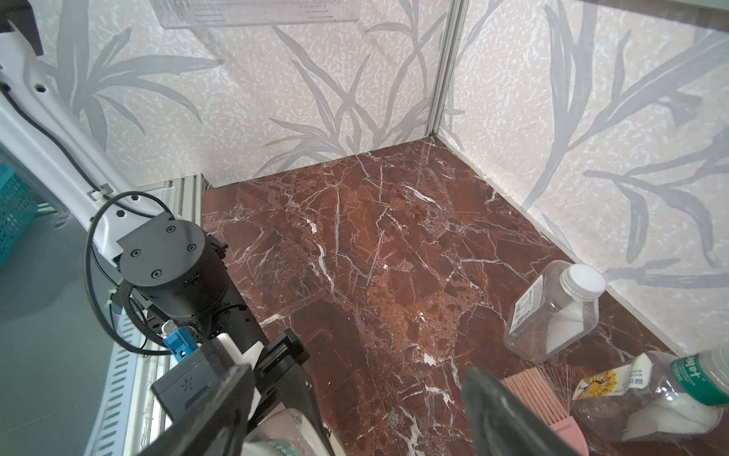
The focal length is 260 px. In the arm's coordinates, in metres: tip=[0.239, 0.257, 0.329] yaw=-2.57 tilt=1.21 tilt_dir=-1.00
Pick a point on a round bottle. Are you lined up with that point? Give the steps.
Round bottle: at (651, 398)
Spot straight below the gripper: (356, 455)
Error right in the image ≈ 0.311 m
Error up in the image ≈ 0.040 m
Image right, in the arm's axes = (cos(yaw), sin(yaw)) = (cos(-2.57), sin(-2.57)) = (-0.841, -0.541)
Image up, in the arm's axes = (-sin(yaw), cos(yaw)) = (0.541, -0.841)
Move = error right * image right + error up * image up = 0.311 * (-0.841, -0.541) + 0.040 * (0.541, -0.841) = (-0.240, -0.202) m
Target = tip + move = (0.239, 0.257) + (-0.240, -0.202) = (-0.001, 0.055) m
Length of the move = sqrt((-0.240)^2 + (-0.202)^2) = 0.314 m
Lined up (within 0.02 m)? 0.314 >= 0.02, so no
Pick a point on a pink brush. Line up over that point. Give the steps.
Pink brush: at (529, 394)
Spot straight below the gripper: (356, 455)
Error right in the image ≈ 0.248 m
Error up in the image ≈ 0.065 m
Image right, in the arm's axes = (cos(yaw), sin(yaw)) = (cos(-2.57), sin(-2.57)) = (-0.841, -0.541)
Image up, in the arm's axes = (-sin(yaw), cos(yaw)) = (0.541, -0.841)
Move = error right * image right + error up * image up = 0.248 * (-0.841, -0.541) + 0.065 * (0.541, -0.841) = (-0.173, -0.189) m
Target = tip + move = (0.239, 0.257) + (-0.173, -0.189) = (0.066, 0.068) m
Length of the move = sqrt((-0.173)^2 + (-0.189)^2) = 0.256 m
Lined up before moving (within 0.02 m)? 0.256 >= 0.02, so no
